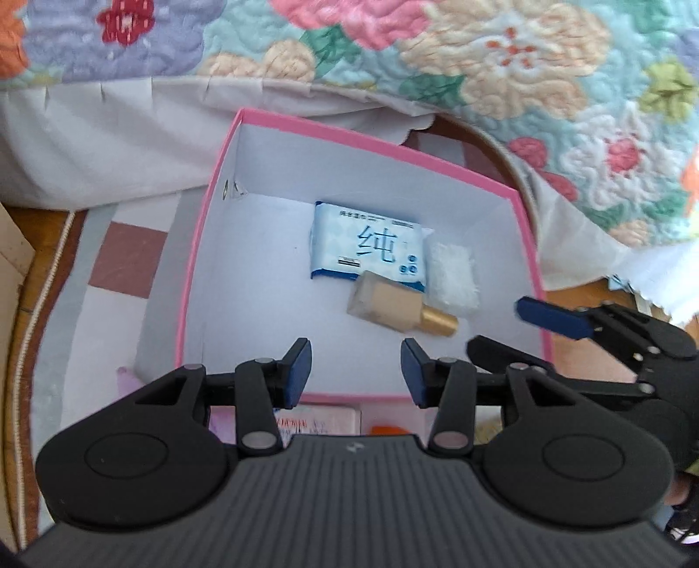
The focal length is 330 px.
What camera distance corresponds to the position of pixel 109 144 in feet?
0.718

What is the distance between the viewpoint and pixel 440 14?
0.605 ft

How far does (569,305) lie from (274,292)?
1.627 feet

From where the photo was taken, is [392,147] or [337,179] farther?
[337,179]

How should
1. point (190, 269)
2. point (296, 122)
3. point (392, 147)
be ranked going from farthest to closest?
point (392, 147), point (296, 122), point (190, 269)

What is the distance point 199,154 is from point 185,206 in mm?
54

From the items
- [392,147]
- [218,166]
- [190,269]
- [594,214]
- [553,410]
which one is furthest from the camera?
[594,214]

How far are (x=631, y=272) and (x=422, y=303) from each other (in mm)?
531

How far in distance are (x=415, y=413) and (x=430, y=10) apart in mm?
352

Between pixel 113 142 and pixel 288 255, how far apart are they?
20.6 centimetres

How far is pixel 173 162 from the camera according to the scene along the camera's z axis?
0.884ft

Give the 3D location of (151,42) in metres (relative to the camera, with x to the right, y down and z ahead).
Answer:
(-0.159, -0.182, 0.174)

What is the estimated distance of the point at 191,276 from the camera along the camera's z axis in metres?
0.168

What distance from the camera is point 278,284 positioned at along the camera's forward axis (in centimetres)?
29.8

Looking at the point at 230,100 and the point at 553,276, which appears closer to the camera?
the point at 230,100

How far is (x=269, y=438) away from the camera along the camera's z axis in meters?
0.062

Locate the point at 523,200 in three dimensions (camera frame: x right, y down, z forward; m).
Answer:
(0.196, -0.082, 0.332)

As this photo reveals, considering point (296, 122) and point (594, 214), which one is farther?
point (594, 214)

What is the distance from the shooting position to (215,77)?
0.769 feet

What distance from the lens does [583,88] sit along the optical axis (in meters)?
0.189

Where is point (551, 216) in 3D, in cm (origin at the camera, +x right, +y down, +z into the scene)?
(23.8, -6.6, 33.6)

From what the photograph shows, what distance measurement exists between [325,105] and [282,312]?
210mm

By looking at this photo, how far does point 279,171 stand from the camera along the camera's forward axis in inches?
11.73
